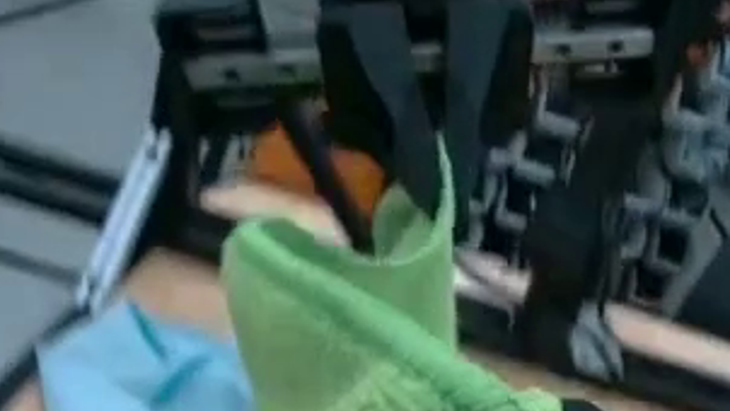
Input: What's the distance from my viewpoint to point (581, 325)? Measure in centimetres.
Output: 70.4 cm
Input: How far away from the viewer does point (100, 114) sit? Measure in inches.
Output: 110.3 in
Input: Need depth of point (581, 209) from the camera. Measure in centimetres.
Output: 65.1 cm
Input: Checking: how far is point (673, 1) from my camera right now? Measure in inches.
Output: 11.2 in
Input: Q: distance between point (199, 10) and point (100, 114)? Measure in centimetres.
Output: 265.2 cm
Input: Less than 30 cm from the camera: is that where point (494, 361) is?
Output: No
